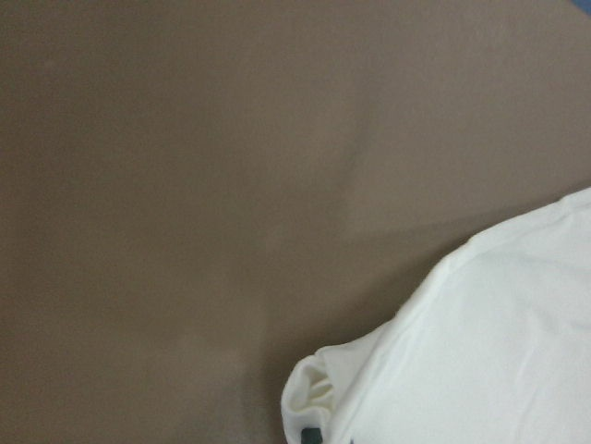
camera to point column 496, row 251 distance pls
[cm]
18.6 centimeters.

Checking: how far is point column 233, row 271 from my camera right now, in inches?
6.6 inches.

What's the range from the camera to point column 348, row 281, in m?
0.177 meters.

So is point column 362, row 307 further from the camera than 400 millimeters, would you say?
No.

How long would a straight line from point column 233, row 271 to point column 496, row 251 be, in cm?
11.3 centimeters.

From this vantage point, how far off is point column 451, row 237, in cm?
18.2 centimeters.

